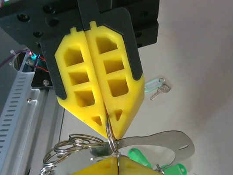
> Check: the metal rail located at (16, 109) lies to the left of the end effector?
yes
> how far forward along the tool axis is the metal rail located at (16, 109) relative to the finger tips
In inches, please.
9.4
